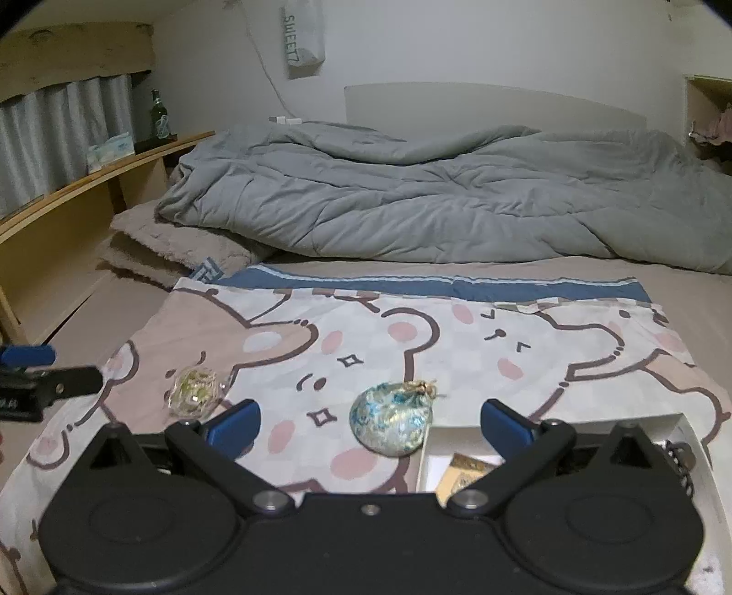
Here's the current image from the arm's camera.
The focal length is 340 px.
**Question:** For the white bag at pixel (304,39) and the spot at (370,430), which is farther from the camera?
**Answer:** white bag at pixel (304,39)

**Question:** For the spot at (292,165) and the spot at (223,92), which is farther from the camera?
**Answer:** spot at (223,92)

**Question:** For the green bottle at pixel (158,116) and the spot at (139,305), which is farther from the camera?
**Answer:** green bottle at pixel (158,116)

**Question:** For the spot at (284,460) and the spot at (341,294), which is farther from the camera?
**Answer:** spot at (341,294)

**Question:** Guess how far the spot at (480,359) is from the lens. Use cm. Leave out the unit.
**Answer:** 45.8

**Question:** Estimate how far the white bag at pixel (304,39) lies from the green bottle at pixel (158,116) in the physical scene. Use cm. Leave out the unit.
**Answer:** 66.6

